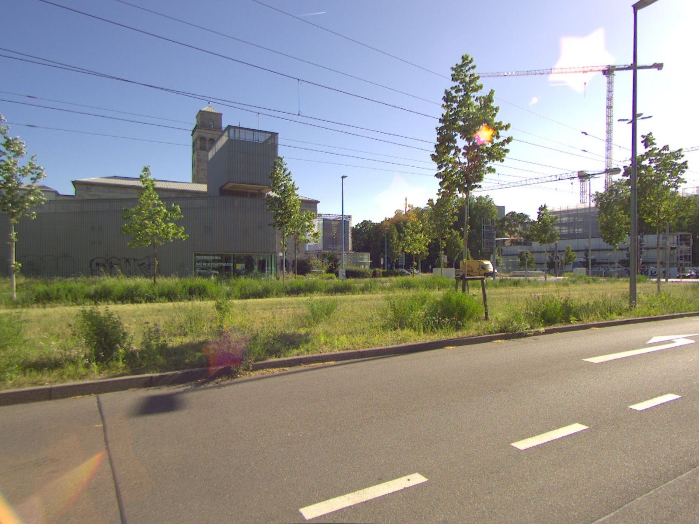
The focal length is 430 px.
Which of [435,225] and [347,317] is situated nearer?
[347,317]

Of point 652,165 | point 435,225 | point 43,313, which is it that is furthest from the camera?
point 435,225

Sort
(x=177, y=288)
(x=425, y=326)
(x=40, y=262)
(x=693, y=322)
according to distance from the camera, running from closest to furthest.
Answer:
(x=425, y=326) < (x=693, y=322) < (x=177, y=288) < (x=40, y=262)

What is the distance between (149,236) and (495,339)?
32723 millimetres

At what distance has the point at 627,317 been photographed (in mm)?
11086

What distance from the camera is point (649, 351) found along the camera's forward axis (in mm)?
7225

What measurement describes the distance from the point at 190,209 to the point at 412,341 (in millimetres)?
32748

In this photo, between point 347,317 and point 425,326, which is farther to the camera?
point 347,317

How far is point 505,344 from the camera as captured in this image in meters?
7.62

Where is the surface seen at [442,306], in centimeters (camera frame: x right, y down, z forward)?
(204, 94, 956)

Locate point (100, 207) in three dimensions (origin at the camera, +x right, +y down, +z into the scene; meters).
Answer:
(-19.32, -4.07, 32.72)

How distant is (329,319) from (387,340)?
2.70 meters

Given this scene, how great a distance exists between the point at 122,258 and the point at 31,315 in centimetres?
2591

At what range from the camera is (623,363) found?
651 centimetres

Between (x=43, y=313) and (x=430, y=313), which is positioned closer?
(x=430, y=313)

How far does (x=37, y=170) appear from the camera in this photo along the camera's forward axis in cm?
1455

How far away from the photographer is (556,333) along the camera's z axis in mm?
8770

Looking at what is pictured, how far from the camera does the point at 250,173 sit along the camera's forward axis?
38656 millimetres

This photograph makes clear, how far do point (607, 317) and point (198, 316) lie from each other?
375 inches

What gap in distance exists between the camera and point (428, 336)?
24.8 ft

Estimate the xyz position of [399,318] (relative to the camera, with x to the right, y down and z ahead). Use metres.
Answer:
(1.08, 1.18, 9.29)

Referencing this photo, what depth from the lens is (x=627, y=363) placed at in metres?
6.44

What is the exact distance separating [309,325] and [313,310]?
1049 millimetres
